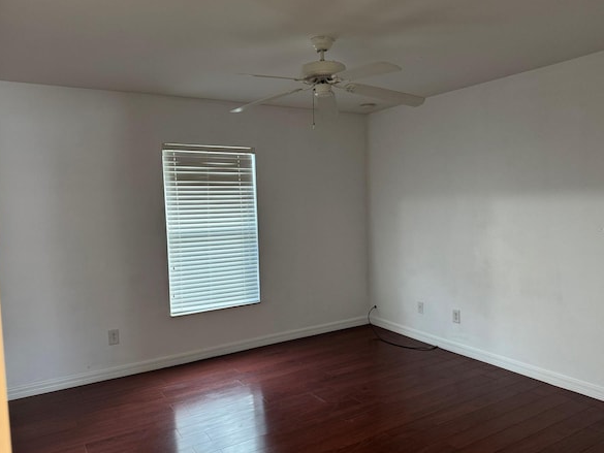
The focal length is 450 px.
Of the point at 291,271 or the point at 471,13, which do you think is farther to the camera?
the point at 291,271

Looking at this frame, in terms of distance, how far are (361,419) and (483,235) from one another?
1858 mm

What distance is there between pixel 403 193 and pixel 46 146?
3144mm

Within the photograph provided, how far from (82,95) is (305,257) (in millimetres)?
2440

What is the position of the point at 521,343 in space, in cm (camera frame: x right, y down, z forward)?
(174, 92, 351)

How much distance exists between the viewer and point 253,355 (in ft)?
13.5

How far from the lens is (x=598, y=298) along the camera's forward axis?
3.01 metres

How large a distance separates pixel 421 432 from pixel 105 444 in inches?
74.3

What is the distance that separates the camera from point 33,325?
3349 mm

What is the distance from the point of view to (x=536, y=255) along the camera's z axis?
3374 mm

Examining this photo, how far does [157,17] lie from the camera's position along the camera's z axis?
7.29 feet

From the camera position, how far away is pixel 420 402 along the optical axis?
3068mm

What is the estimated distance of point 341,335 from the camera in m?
4.63

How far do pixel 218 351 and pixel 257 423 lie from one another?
135 cm

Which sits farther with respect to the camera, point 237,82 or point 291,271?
point 291,271

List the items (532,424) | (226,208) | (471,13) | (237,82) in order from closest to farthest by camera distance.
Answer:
(471,13) → (532,424) → (237,82) → (226,208)

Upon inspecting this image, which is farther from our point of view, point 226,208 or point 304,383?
point 226,208

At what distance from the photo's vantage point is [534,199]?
11.1 feet

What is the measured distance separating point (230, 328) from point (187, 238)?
0.94 meters

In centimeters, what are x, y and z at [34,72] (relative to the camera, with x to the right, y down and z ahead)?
(-179, -103, 303)

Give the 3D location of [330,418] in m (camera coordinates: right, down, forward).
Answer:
(0.19, 1.24, 2.89)

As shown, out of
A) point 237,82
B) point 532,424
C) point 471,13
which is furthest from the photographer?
point 237,82

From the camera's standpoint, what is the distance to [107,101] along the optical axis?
3581 millimetres
